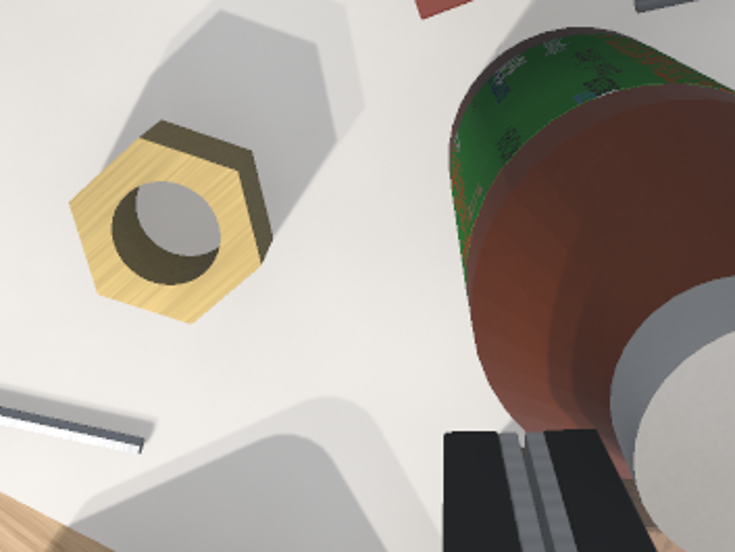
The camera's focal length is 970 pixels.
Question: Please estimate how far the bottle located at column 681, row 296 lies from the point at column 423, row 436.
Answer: 155 millimeters

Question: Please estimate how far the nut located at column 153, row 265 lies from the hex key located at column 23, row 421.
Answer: 61 millimeters

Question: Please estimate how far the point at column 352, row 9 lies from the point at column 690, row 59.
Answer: 78 millimeters

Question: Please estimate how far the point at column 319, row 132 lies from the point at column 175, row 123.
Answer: 34 millimeters

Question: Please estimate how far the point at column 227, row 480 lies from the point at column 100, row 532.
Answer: 40 millimeters

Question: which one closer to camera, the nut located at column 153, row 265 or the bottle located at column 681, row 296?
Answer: The bottle

